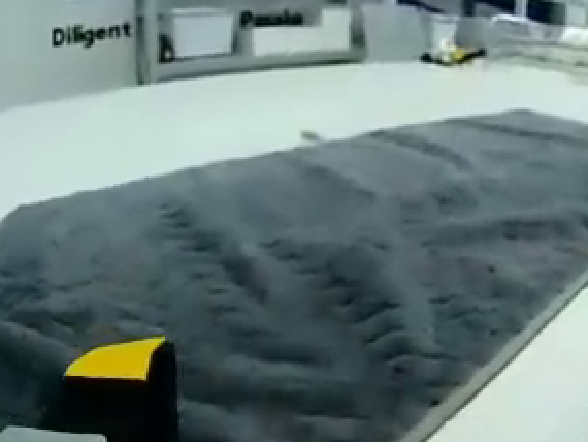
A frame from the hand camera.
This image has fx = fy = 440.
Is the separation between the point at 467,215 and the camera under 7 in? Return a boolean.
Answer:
False
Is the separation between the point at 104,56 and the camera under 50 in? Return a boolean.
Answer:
False
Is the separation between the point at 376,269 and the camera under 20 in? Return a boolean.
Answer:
True
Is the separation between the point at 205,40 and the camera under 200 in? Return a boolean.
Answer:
True
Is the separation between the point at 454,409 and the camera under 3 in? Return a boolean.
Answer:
False
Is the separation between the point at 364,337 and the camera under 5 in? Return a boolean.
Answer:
False
